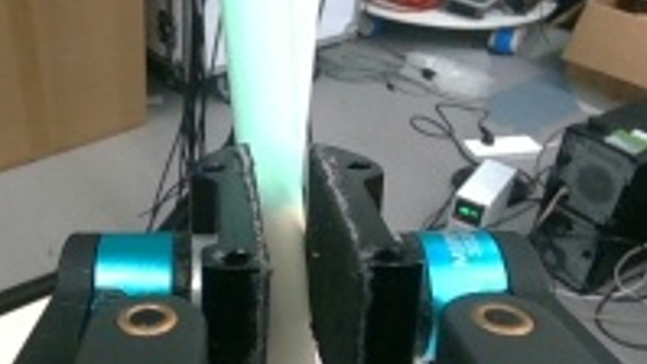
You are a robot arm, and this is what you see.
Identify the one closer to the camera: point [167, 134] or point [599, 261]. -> Point [599, 261].
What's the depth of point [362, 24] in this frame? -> 2.90 m.
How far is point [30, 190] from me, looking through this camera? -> 1.80 m.
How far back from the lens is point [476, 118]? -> 2.42 m.
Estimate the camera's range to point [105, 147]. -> 2.02 m.
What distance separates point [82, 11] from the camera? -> 1.81 m.
